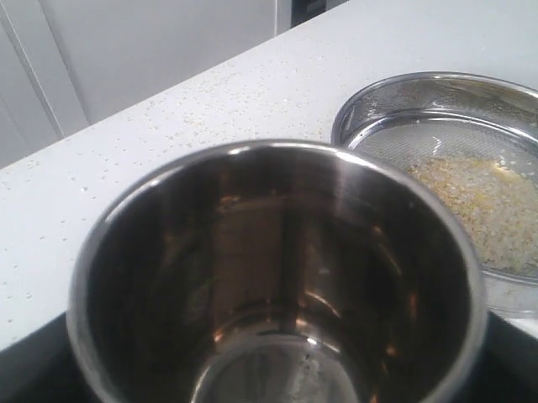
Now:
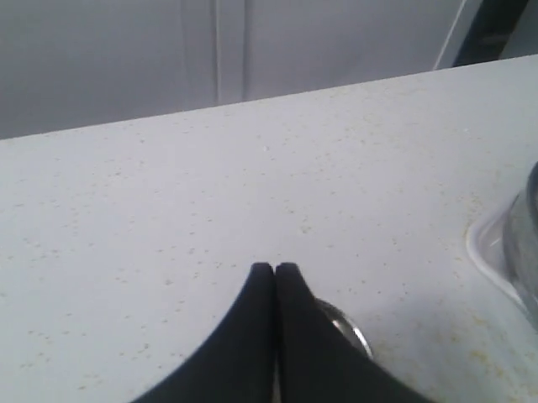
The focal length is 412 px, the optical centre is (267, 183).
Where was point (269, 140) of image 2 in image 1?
[86, 179]
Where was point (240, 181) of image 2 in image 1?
[61, 237]
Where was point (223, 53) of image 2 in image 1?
[48, 95]
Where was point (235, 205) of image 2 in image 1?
[59, 266]
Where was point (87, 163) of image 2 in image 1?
out of view
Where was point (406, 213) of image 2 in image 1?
hidden
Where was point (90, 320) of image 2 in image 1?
out of view
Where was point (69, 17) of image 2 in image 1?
out of view
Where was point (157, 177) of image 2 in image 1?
out of view
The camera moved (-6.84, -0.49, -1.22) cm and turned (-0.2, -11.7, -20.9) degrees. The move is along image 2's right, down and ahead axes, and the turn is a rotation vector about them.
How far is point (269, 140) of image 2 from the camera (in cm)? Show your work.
Same point in image 1: (86, 179)
Lens distortion: small
Corrected for the turn = (86, 179) rotated by (0.2, 11.7, 20.9) degrees = (190, 132)
Parallax in x = 190 - 269 = -79 px
Pixels from centre = 190 - 267 = -77 px
Depth = (focal length * move right - pixels from centre * move ahead) / parallax = (412 * (-6.84) - (-77) * (-1.22)) / (-79) = (-2818.08 - 93.94) / (-79) = -2912.02 / (-79) = 36.9 cm
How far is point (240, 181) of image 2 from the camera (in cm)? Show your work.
Same point in image 1: (61, 237)
Lens distortion: small
Corrected for the turn = (61, 237) rotated by (0.2, 11.7, 20.9) degrees = (151, 175)
Parallax in x = 151 - 240 = -89 px
Pixels from centre = 151 - 267 = -116 px
Depth = (focal length * move right - pixels from centre * move ahead) / parallax = (412 * (-6.84) - (-116) * (-1.22)) / (-89) = (-2818.08 - 141.52) / (-89) = -2959.6 / (-89) = 33.3 cm
